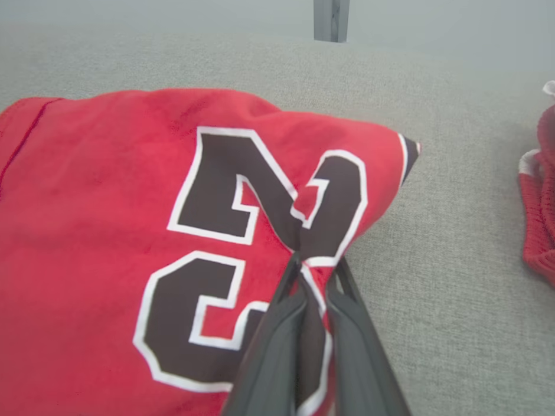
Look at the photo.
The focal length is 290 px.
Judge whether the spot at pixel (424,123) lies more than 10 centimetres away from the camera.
yep

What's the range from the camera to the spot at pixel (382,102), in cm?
24.3 centimetres

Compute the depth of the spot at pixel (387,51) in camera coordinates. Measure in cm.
32.2 centimetres

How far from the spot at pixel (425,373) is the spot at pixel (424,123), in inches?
7.1 inches

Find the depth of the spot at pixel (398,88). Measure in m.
0.259 metres

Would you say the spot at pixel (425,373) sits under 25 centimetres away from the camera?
yep

